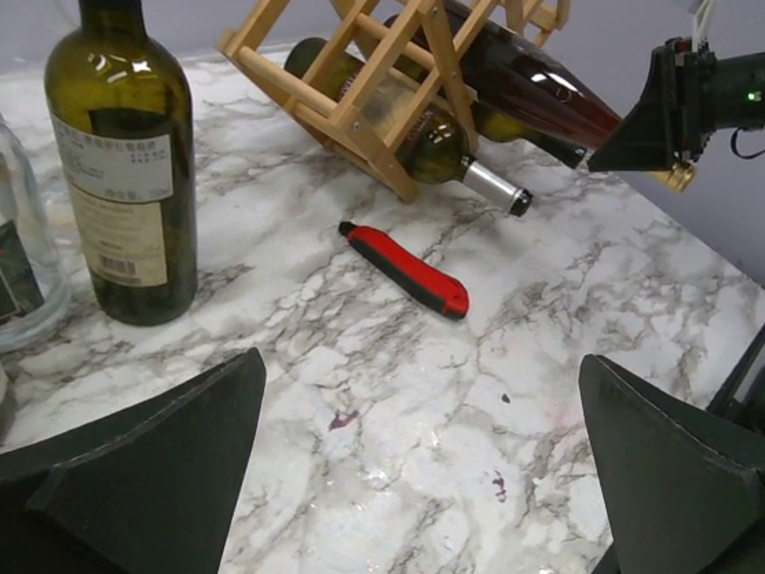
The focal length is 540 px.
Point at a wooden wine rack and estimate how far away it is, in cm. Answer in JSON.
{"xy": [401, 37], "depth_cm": 39.4}
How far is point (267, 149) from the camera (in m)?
0.605
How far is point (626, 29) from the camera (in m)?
0.754
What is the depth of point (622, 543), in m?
0.116
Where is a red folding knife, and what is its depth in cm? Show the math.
Location: (406, 269)
Edge pixels: (338, 227), (467, 309)
Apparent span = √((467 − 338)² + (309 − 227)²) = 153 px
Actual span ≈ 15.9 cm
Distance = focal length × actual span / apparent span = 540 × 15.9 / 153 = 56.1 cm
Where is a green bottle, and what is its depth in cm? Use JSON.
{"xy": [434, 147], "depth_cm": 53.3}
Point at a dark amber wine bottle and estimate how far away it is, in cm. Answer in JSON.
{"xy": [530, 92], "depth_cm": 52.5}
